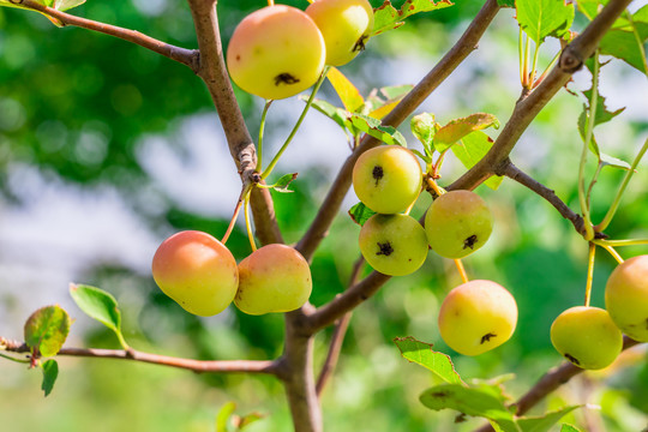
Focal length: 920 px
Q1. Work out how long the cluster of apple at pixel (444,234) is. Measure in mm. Roughly is fine. Just the number.
A1. 98

Q2. Okay, and how long is the apple stem at pixel (589,273), in mm? Roughly is fine. Just the number.
A2. 27

Q3. I'm trying to figure out if the apple stem at pixel (589,273) or the green apple at pixel (276,52) is closer to the camera. Which?
A3. green apple

Q4. For my lab report, what is the width of the green apple at pixel (276,52), in mm? Roughly is fine. Just the number.
A4. 37

Q5. How long is the tree branch at pixel (543,193) physically, in mm? Roughly is fine. Just the number.
A5. 40

Q6. Quick one: depth of the cluster of apple at pixel (444,234), in mm? Roughly is fine. Just the number.
A6. 379

